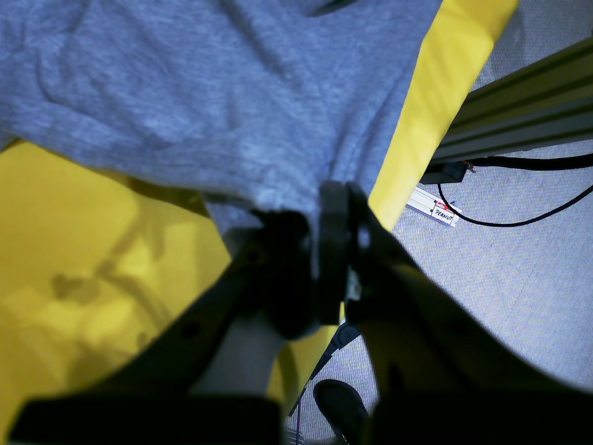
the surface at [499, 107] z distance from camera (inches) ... 12.7
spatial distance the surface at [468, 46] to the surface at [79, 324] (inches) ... 13.0
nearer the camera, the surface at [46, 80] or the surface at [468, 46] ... surface at [46, 80]
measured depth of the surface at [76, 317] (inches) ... 8.4
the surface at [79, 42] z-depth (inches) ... 6.9
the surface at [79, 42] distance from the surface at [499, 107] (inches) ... 13.6
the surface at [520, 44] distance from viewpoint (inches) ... 41.1
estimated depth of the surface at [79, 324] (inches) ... 8.4
